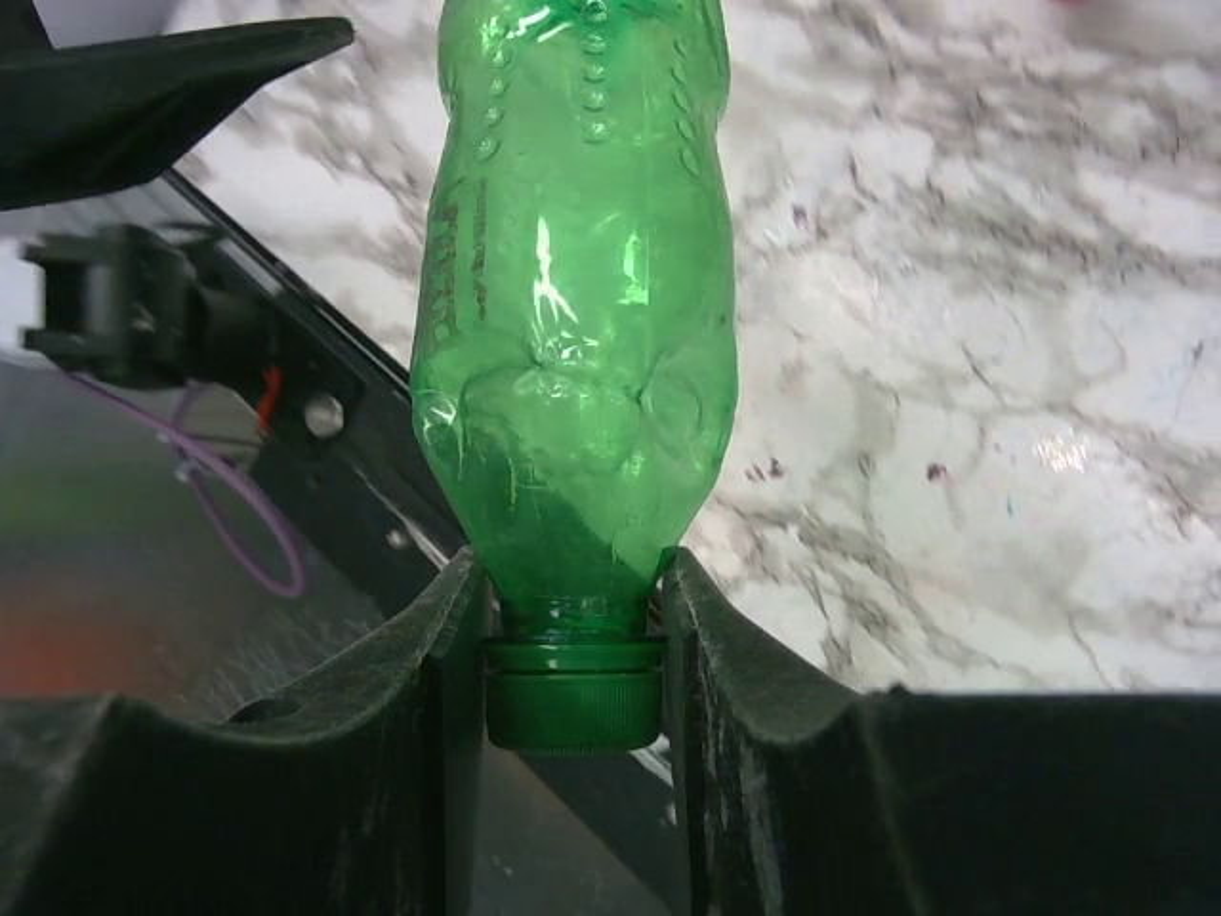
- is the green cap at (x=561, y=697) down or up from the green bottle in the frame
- down
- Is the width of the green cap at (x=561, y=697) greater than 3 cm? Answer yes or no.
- no
